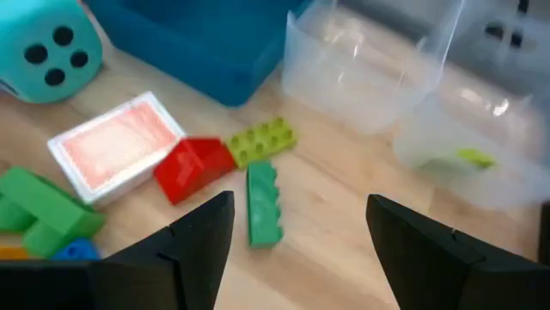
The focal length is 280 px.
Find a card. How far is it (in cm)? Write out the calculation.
Location: (116, 151)
Opposite edges: (101, 115), (142, 182)
Span in the image = sqrt((142 - 101)^2 + (182 - 115)^2) = 79 px
Actual span ≈ 6.8 cm
Depth = focal length * actual span / span in the image = 280 * 6.8 / 79 = 24.1 cm
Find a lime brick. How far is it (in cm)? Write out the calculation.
Location: (260, 140)
Opposite edges: (232, 154), (291, 128)
Span in the image = sqrt((291 - 232)^2 + (154 - 128)^2) = 64 px
Actual span ≈ 6.2 cm
Depth = focal length * actual span / span in the image = 280 * 6.2 / 64 = 27.1 cm
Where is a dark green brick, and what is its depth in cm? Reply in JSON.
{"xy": [264, 207], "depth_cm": 21.0}
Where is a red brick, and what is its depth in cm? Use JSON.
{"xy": [193, 168], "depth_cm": 21.5}
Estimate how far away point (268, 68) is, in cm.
28.1
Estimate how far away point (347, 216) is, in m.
0.252
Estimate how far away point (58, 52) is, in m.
0.228
